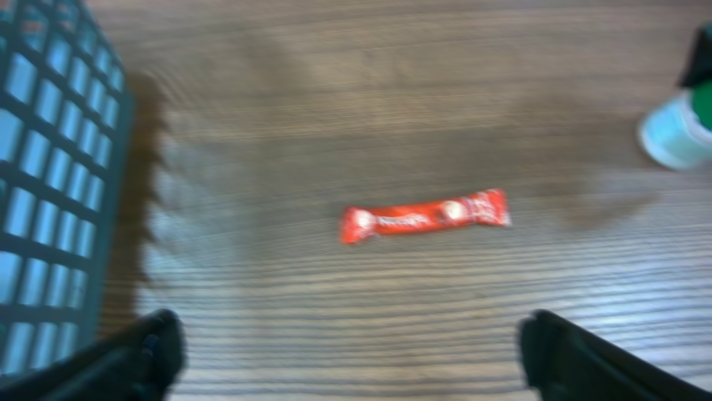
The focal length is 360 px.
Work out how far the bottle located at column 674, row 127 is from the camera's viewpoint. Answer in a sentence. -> Along the camera's viewing axis, the bottle located at column 674, row 127 is 32.7 centimeters out.
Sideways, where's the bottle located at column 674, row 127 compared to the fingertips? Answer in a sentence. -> The left/right gap between the gripper fingers and the bottle located at column 674, row 127 measures 29.2 centimeters right.
